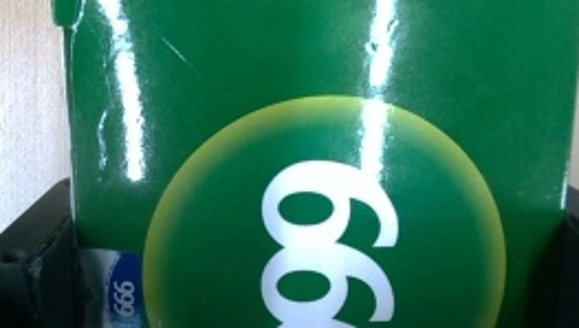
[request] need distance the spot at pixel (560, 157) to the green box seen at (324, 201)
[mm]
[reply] About 38 millimetres.
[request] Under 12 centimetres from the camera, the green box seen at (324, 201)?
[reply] Yep.
